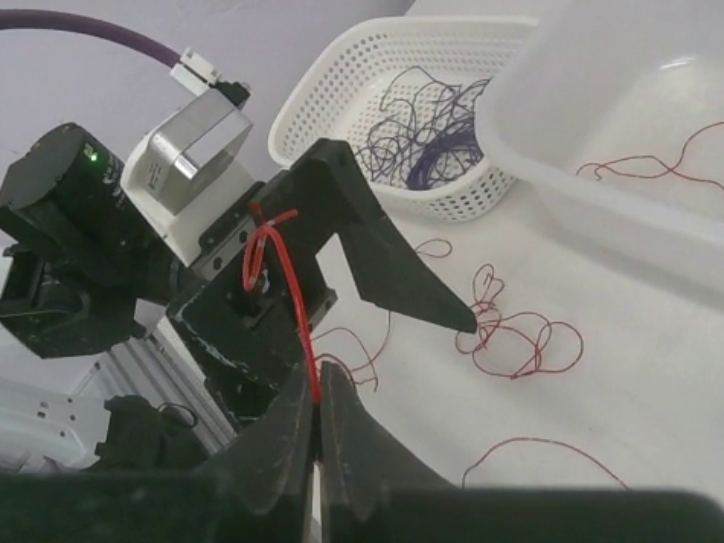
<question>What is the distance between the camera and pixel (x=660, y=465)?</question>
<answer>Depth: 0.458 meters.</answer>
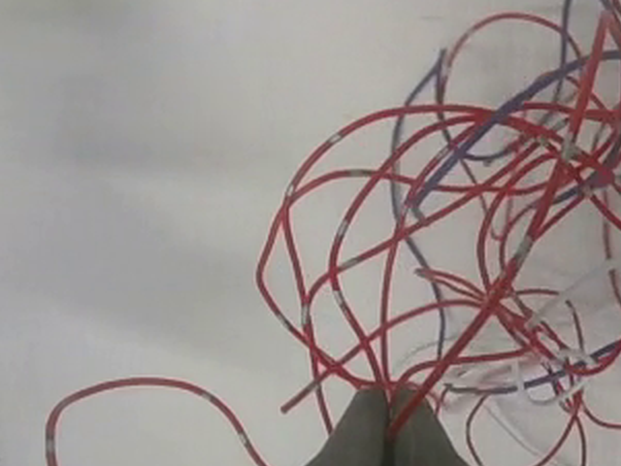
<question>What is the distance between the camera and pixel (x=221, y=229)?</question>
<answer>Depth: 0.359 meters.</answer>
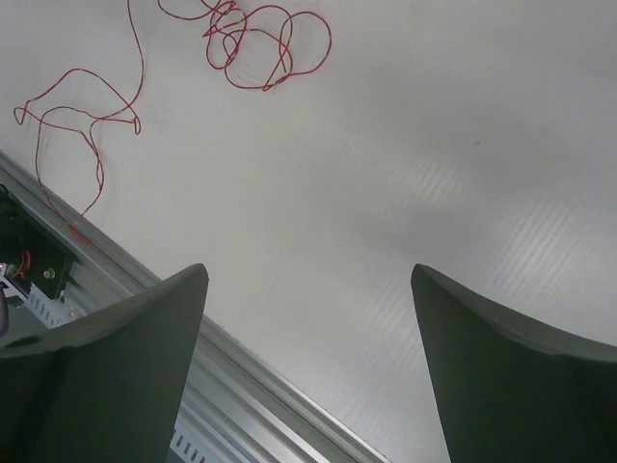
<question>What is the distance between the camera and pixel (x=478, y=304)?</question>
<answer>Depth: 0.103 meters.</answer>
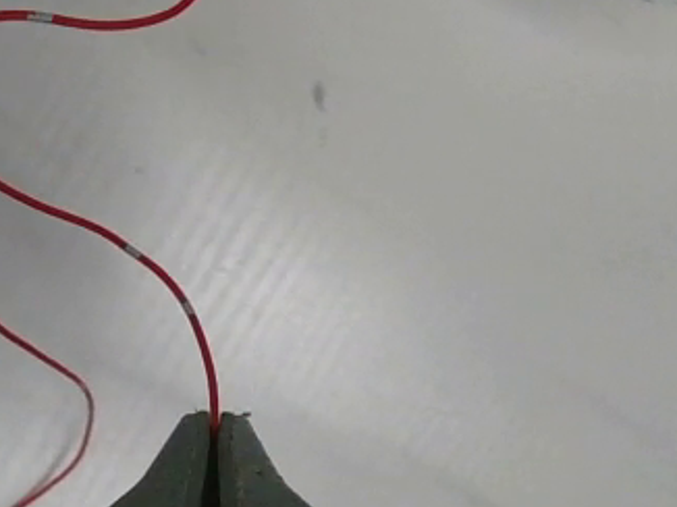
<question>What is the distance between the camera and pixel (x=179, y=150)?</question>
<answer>Depth: 0.208 meters.</answer>
